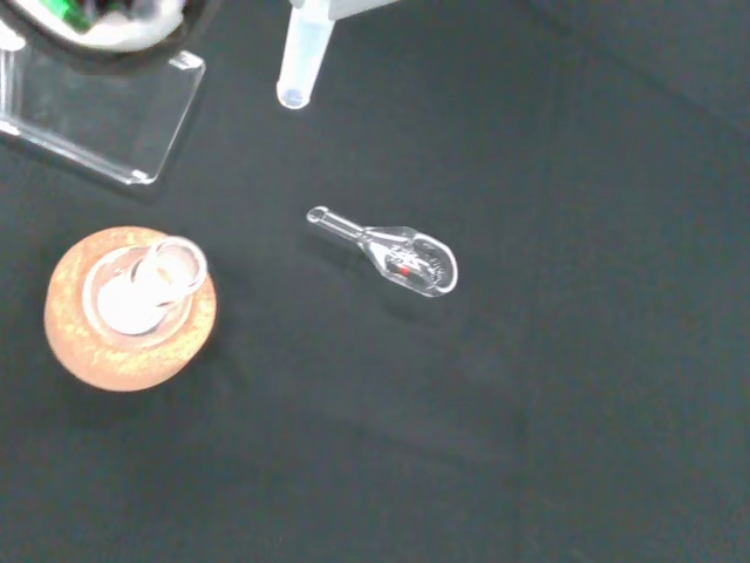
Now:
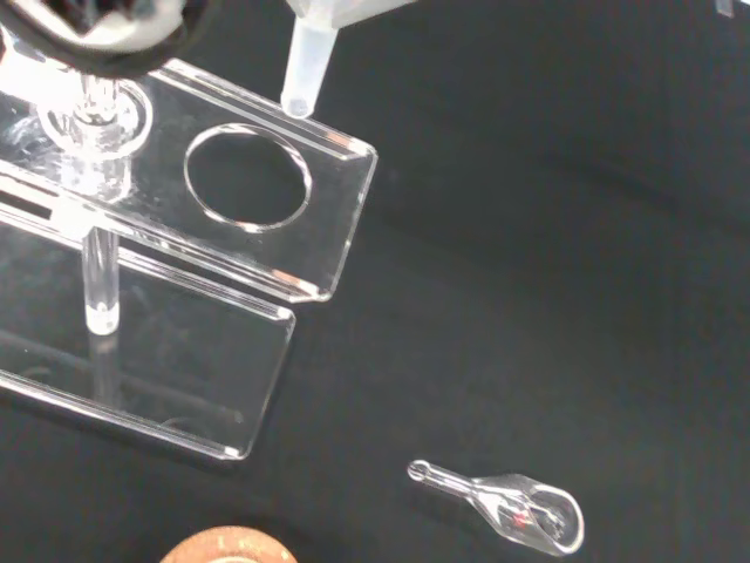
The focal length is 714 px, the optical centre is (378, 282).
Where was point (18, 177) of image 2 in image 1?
out of view
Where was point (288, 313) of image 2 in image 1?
[199, 63]
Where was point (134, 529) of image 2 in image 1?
[42, 230]
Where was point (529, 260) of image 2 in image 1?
[428, 55]
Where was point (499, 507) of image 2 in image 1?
[387, 256]
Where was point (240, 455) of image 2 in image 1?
[148, 179]
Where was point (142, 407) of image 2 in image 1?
[48, 125]
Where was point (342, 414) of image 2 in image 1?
[247, 161]
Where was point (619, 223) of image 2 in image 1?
[512, 35]
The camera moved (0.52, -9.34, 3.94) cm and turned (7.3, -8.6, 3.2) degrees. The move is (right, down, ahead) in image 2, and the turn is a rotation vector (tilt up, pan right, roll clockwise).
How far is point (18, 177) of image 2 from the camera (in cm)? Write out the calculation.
Match in image 1: out of view, so can't triangulate
Depth by eye ≈ 24.3 cm
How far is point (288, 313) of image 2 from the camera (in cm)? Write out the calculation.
Match in image 1: (199, 63)
Lens distortion: small
Corrected for the turn = (199, 63) rotated by (-7.3, 8.6, -3.2) degrees = (304, 170)
Shift in y = 170 − 313 = -143 px
Pixels from centre = 170 − 282 = -112 px
Depth = (focal length × move down − pixels from centre × move ahead) ÷ shift = (714 × (-9.34) − (-112) × 3.94) ÷ (-143) = (-6668.76 − (-441.28)) ÷ (-143) = -6227.48 ÷ (-143) = 43.5 cm
